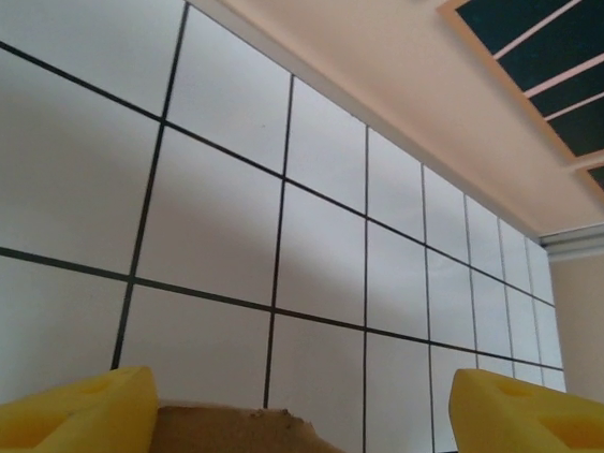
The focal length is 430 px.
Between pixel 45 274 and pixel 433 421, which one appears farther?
pixel 433 421

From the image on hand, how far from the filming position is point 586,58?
38.2 cm

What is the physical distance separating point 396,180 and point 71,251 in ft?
1.038

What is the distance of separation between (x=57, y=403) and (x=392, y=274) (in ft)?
1.134

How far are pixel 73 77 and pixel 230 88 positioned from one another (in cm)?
10.8

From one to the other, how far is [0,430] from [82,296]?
0.154 m

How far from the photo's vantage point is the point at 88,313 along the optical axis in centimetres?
20.7

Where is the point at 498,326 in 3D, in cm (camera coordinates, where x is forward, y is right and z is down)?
(53.1, 24.7, 12.6)

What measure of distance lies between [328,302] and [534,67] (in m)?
0.290

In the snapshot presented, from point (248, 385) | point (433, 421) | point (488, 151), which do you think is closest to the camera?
point (248, 385)

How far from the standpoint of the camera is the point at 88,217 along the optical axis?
0.715 ft

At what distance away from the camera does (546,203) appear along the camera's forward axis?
2.147 feet

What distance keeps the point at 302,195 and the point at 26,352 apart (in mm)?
209

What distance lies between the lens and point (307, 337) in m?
0.305

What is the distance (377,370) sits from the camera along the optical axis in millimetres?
351

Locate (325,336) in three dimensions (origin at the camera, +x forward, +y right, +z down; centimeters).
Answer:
(31.8, 1.8, 8.3)

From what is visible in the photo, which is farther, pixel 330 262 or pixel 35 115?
pixel 330 262

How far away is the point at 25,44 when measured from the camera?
215 millimetres

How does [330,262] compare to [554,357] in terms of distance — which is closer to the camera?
[330,262]

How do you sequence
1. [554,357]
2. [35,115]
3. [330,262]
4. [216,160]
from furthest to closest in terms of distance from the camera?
[554,357], [330,262], [216,160], [35,115]

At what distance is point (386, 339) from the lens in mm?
368

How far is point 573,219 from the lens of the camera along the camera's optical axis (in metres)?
0.707

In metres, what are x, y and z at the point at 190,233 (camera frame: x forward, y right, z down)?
(0.258, -0.068, 0.004)
